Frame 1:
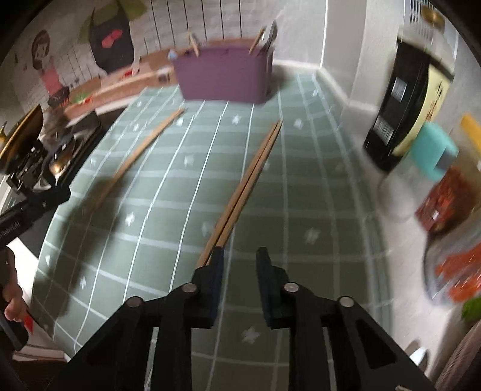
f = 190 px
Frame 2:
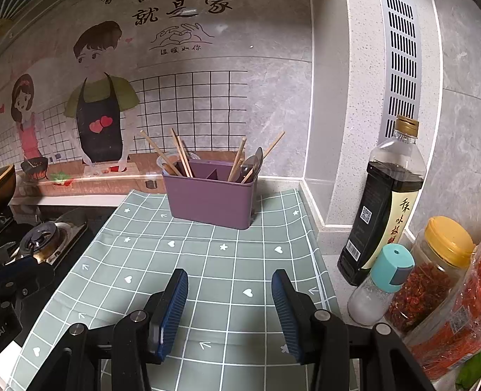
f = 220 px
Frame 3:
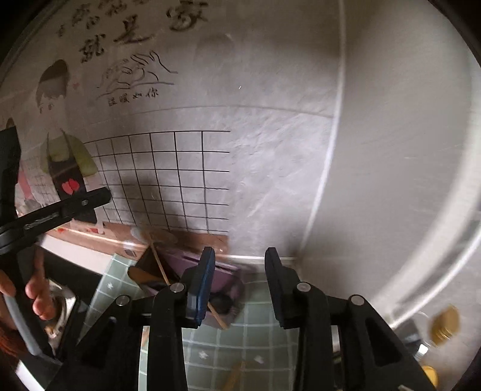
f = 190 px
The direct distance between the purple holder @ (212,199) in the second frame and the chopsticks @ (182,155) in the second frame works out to 0.136 m.
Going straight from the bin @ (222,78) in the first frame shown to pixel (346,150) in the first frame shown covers 0.238 m.
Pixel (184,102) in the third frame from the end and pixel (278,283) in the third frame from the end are 0.383 m apart.
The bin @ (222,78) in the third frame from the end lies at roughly 0.273 m from the camera.
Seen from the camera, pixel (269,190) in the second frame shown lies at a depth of 0.537 m.
